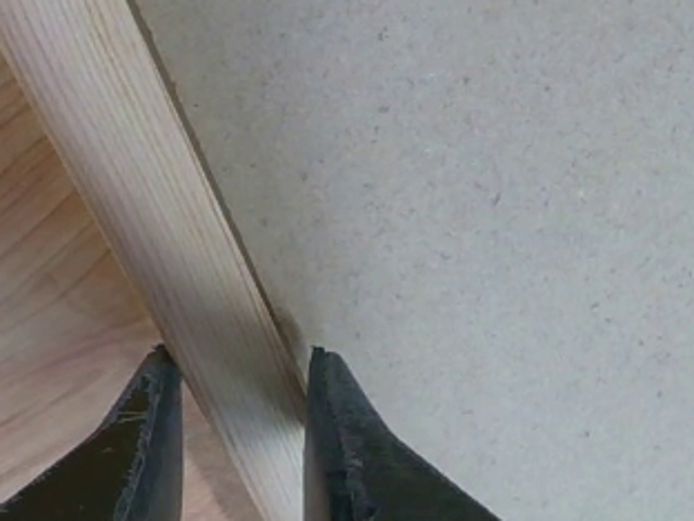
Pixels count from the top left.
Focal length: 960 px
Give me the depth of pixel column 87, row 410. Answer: Pixel column 87, row 410 sits about 0.157m away.
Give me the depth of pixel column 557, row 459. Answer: Pixel column 557, row 459 sits about 0.198m away.
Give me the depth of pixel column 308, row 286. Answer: Pixel column 308, row 286 sits about 0.155m away.
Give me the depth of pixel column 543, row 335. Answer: Pixel column 543, row 335 sits about 0.178m away.
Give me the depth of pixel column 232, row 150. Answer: Pixel column 232, row 150 sits about 0.138m away.
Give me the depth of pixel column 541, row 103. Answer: Pixel column 541, row 103 sits about 0.152m away.
